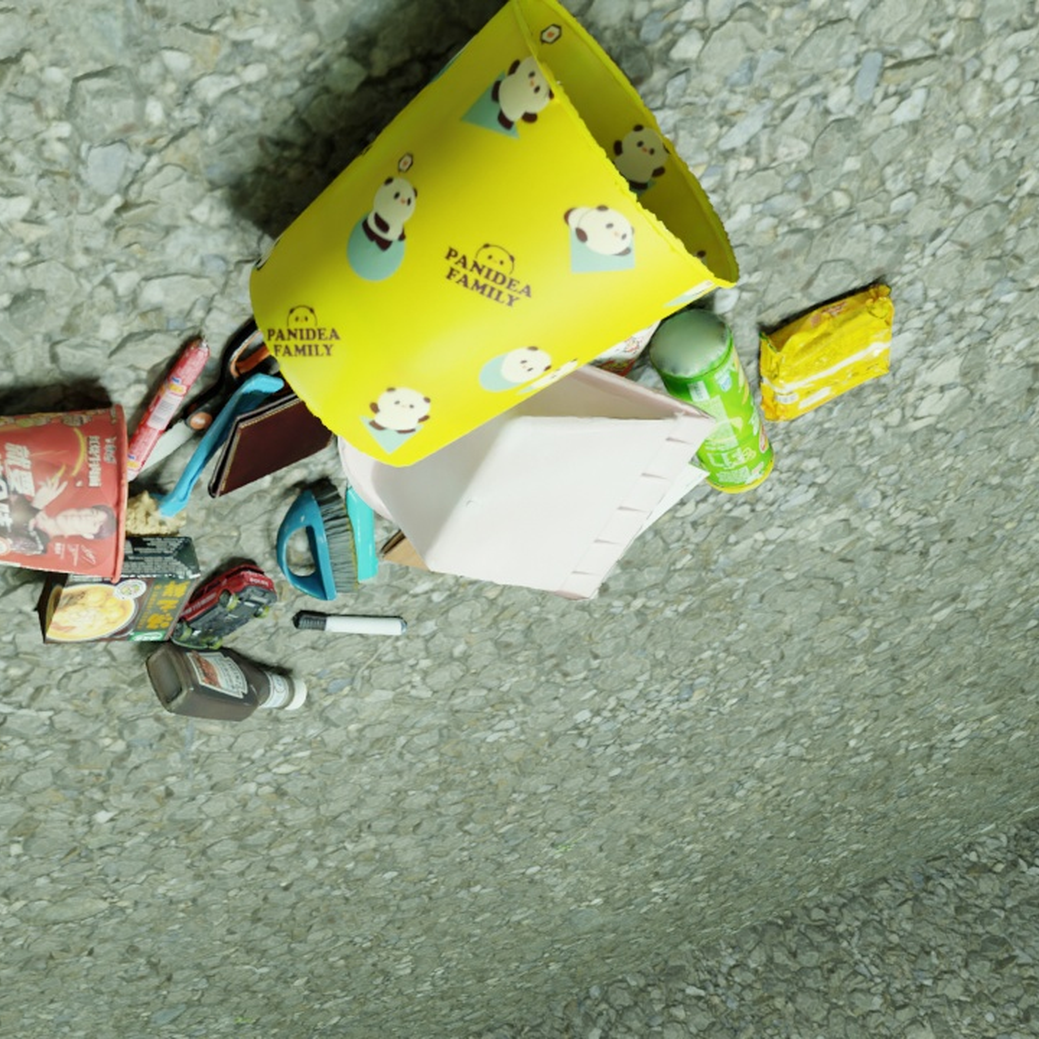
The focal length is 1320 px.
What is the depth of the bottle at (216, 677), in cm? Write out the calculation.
Opposite edges: (148, 676), (306, 691)
Actual size parallel to the image plane: about 16.1 cm
Apparent size = sqrt((306 - 148)^2 + (691 - 676)^2) = 159 px
Distance = focal length * actual size / apparent size = 1320 * 16.1 / 159 = 133.7 cm
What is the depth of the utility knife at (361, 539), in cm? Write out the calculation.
Opposite edges: (350, 486), (366, 580)
Actual size parallel to the image plane: about 9.1 cm
Apparent size = sqrt((366 - 350)^2 + (580 - 486)^2) = 95 px
Distance = focal length * actual size / apparent size = 1320 * 9.1 / 95 = 126.4 cm
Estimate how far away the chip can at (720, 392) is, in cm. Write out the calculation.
Opposite edges: (674, 314), (758, 484)
Actual size parallel to the image plane: about 17.3 cm
Apparent size = sqrt((758 - 674)^2 + (484 - 314)^2) = 190 px
Distance = focal length * actual size / apparent size = 1320 * 17.3 / 190 = 120.2 cm
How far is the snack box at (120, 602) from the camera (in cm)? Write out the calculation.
Opposite edges: (44, 591), (194, 587)
Actual size parallel to the image plane: about 12.7 cm
Apparent size = sqrt((194 - 44)^2 + (591 - 587)^2) = 150 px
Distance = focal length * actual size / apparent size = 1320 * 12.7 / 150 = 111.8 cm
